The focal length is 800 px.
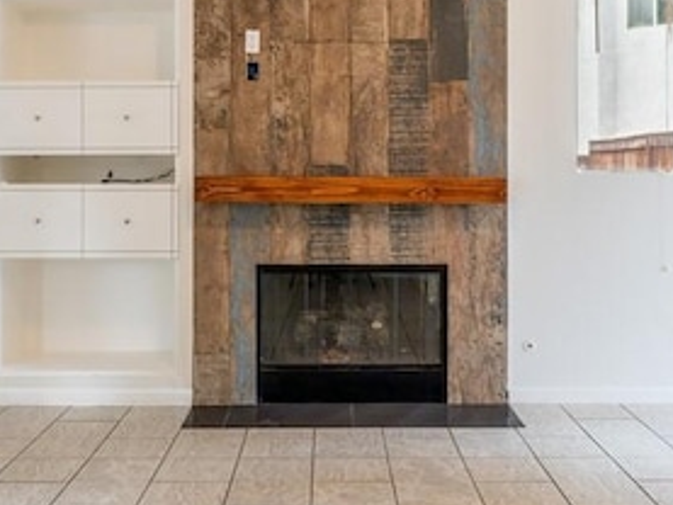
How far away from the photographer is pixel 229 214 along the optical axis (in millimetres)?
4155

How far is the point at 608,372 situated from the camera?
4311 millimetres

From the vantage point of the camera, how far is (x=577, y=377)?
14.1ft

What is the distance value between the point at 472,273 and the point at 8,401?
8.29 feet

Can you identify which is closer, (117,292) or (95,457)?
(95,457)

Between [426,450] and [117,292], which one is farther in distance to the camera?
[117,292]

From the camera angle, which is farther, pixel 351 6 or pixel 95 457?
pixel 351 6

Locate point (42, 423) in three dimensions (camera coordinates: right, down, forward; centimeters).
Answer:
(-143, 83, 387)

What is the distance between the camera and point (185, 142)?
13.5 ft

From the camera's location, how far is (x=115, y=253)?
13.6ft

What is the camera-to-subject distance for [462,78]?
165 inches

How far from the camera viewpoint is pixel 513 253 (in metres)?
4.26

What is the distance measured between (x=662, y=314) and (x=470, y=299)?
1.02 metres

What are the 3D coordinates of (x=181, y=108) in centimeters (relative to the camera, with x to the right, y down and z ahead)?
(-81, -75, 412)

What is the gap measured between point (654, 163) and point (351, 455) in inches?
90.1

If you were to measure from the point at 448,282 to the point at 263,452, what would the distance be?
1.38m

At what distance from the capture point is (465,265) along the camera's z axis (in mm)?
4224

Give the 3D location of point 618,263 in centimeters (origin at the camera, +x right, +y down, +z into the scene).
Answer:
(148, 5, 429)

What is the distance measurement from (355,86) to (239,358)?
1540mm

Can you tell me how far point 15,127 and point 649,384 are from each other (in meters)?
3.58

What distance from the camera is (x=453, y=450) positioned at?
351cm
